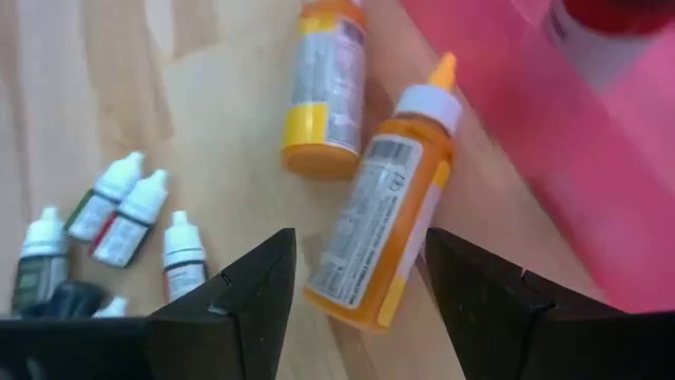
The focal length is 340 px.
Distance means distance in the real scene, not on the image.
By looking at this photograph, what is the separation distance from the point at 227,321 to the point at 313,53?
12.2 cm

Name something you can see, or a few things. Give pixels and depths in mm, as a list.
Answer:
- orange bottle [384,221]: 118 mm
- yellow bottle [324,90]: 140 mm

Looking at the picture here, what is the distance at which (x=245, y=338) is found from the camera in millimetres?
62

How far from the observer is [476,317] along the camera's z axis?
7.7cm

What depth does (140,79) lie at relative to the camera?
0.199m

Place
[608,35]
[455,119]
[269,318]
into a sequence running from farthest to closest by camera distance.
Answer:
[455,119] → [608,35] → [269,318]

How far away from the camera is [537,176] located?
14.1cm

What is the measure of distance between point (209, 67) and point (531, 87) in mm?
163

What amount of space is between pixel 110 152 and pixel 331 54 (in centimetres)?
13.4

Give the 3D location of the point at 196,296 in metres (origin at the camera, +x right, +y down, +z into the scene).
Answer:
(-0.026, 0.020, 0.064)

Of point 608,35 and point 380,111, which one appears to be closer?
point 608,35

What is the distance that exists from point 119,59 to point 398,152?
185mm

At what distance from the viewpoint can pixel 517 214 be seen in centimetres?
14.6

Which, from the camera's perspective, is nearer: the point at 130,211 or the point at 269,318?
the point at 269,318

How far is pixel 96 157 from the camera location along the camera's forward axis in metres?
0.187

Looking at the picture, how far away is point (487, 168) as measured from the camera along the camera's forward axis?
153 mm

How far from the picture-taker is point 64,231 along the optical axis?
0.546 ft

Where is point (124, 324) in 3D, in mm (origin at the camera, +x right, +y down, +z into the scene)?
(-21, 14, 34)
